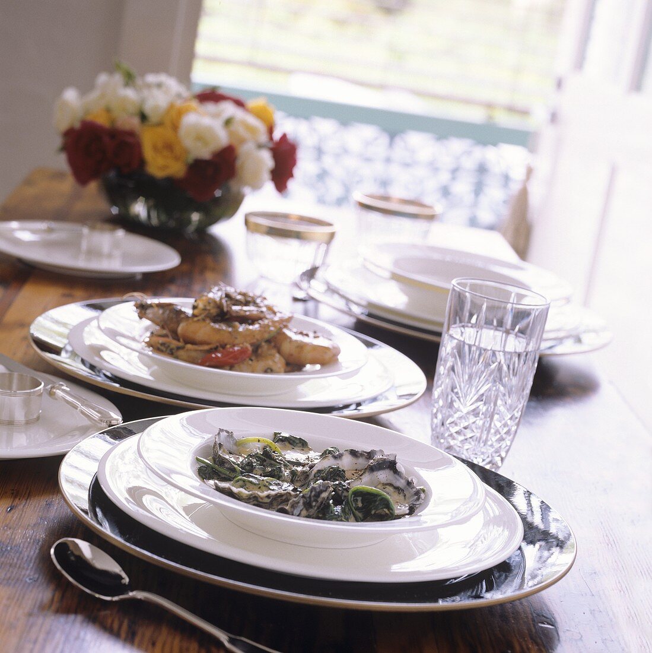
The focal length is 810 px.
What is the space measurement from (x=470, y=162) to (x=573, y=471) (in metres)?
4.28

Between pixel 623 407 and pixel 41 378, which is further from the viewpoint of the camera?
pixel 623 407

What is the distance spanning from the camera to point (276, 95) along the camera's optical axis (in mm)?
4773

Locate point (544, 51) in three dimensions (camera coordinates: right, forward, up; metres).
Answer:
(1.42, 5.23, 1.78)

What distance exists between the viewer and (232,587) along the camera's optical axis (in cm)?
50

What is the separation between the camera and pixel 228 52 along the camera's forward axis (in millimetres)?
5156

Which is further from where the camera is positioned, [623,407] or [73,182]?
[73,182]

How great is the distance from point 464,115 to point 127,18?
2779 mm

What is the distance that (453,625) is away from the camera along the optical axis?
557 mm

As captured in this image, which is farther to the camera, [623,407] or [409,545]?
[623,407]

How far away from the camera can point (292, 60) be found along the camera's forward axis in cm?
522

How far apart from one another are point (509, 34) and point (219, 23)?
6.17ft

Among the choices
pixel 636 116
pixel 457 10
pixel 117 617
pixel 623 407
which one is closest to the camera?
pixel 117 617

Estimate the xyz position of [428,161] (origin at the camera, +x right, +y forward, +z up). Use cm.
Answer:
(63, 496, 101)

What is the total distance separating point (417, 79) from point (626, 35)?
194 cm

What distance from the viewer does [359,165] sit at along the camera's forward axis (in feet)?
16.2

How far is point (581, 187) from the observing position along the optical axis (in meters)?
3.75

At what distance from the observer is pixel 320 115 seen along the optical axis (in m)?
4.81

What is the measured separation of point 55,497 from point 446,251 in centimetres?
103

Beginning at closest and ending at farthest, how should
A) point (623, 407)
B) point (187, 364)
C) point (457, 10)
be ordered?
point (187, 364), point (623, 407), point (457, 10)

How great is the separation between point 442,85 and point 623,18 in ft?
5.79

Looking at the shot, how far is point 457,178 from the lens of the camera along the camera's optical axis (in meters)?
4.95

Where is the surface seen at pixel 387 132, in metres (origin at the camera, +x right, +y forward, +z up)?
(0.37, 4.91, 1.18)
